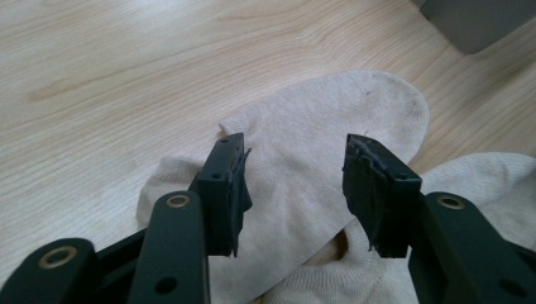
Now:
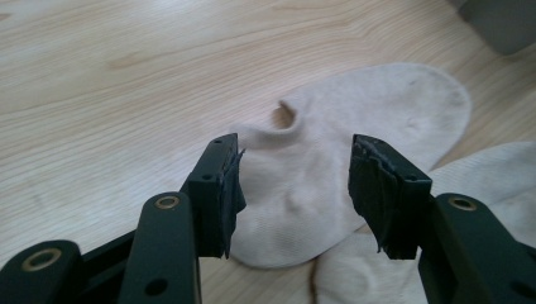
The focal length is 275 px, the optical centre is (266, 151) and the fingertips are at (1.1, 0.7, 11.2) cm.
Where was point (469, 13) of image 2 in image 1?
[431, 11]
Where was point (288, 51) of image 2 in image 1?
[234, 66]
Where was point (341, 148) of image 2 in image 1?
[287, 173]
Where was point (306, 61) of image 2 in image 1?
[253, 75]
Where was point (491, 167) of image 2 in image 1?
[450, 182]
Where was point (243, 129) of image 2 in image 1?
[174, 162]
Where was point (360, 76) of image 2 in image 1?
[312, 89]
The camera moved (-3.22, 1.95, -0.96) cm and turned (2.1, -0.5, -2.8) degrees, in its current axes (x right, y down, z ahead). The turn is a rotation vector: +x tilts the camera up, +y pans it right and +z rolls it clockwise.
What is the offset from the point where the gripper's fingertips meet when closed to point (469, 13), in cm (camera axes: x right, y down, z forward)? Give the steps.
In image 1: (431, 11)
Lens distortion: small
Without the rotation = (431, 11) rotated by (-2.1, 0.5, 2.8) degrees = (438, 31)
Shift in x = 438 - 469 = -31 px
Pixels from centre = 438 - 266 = 172 px
Depth = (focal length * move right - pixels from centre * move ahead) / shift = (275 * (-3.22) - 172 * (-0.96)) / (-31) = (-885.5 - (-165.12)) / (-31) = -720.38 / (-31) = 23.2 cm
Right of the camera: about 17.3 cm
Down from the camera: about -11.7 cm
Offset = (right, down, depth) - fingertips = (17.3, -11.7, 23.2) - (1.1, 0.7, 11.2) = (16.2, -12.4, 12.0) cm
Between the fingers? no
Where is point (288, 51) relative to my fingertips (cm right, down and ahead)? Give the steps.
In image 1: (234, 66)
Lens distortion: small
Without the rotation = (234, 66) rotated by (-2.1, 0.5, 2.8) degrees = (241, 76)
Shift in x = 241 - 288 = -47 px
Pixels from centre = 241 - 266 = -25 px
Depth = (focal length * move right - pixels from centre * move ahead) / shift = (275 * (-3.22) - (-25) * (-0.96)) / (-47) = (-885.5 - 24) / (-47) = -909.5 / (-47) = 19.4 cm
Right of the camera = (x - centre x) * depth / focal length = (288 - 266) * 19.4 / 275 = 1.6 cm
Down from the camera = (y - centre y) * depth / focal length = (51 - 151) * 19.4 / 275 = -7.1 cm
Offset = (right, down, depth) - fingertips = (1.6, -7.1, 19.4) - (1.1, 0.7, 11.2) = (0.5, -7.8, 8.2) cm
Between the fingers? no
